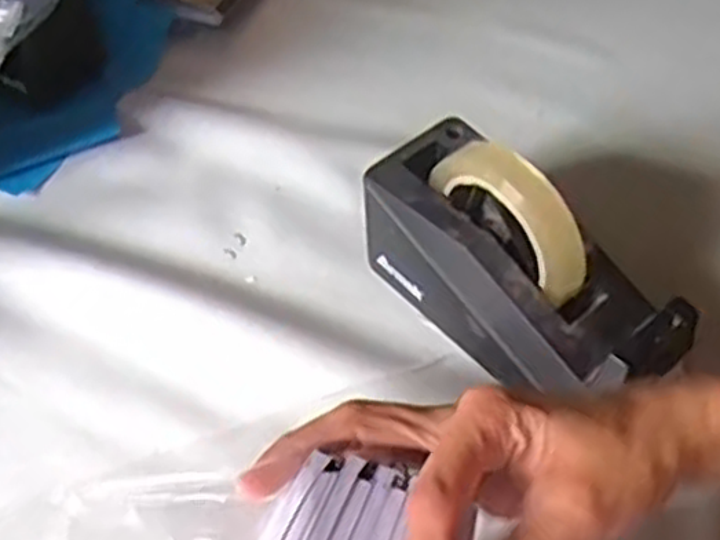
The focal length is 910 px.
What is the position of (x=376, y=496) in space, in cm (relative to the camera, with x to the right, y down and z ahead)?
(0.5, 7.4, 29.7)

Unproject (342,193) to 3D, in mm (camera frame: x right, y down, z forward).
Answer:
(-13, -54, 640)

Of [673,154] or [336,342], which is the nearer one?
[336,342]

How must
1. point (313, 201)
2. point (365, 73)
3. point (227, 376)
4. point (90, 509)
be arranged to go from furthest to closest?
point (365, 73), point (313, 201), point (227, 376), point (90, 509)

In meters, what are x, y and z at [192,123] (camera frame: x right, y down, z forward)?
(-0.127, -0.111, 0.690)

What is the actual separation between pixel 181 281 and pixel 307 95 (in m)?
0.200

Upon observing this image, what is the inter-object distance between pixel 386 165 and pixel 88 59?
0.286 meters

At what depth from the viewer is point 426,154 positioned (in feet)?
1.793

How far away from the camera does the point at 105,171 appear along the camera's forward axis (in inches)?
26.06

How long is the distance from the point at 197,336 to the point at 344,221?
129 mm

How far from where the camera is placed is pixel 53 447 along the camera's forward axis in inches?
21.31

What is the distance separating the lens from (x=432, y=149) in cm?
54.9

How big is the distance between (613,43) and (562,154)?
12.0 centimetres

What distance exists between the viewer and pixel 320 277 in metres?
0.599

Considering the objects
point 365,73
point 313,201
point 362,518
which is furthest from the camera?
point 365,73

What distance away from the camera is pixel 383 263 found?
57.8 centimetres

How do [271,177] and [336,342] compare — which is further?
[271,177]

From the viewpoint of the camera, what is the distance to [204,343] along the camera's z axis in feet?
1.874

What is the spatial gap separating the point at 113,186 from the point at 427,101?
0.791 ft

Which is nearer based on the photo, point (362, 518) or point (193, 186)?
point (362, 518)

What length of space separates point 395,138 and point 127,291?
0.225 metres

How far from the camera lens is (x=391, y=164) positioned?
0.536m

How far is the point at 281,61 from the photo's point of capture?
743 mm
